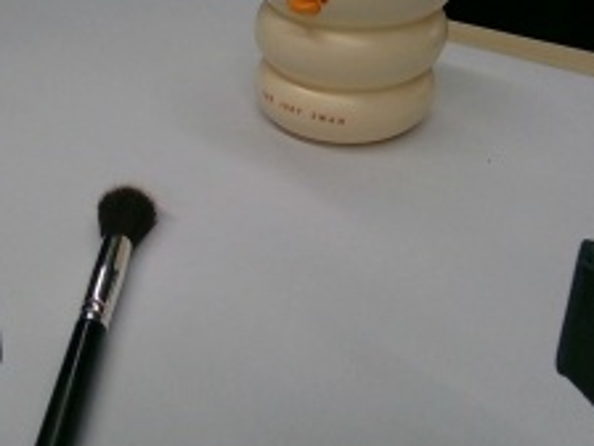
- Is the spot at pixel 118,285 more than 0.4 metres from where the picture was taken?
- No
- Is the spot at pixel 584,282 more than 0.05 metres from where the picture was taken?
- Yes
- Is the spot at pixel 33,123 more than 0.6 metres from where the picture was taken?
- No
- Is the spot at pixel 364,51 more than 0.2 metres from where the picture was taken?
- Yes
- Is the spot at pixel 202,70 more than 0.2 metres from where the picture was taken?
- Yes
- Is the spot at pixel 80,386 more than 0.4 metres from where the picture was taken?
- No
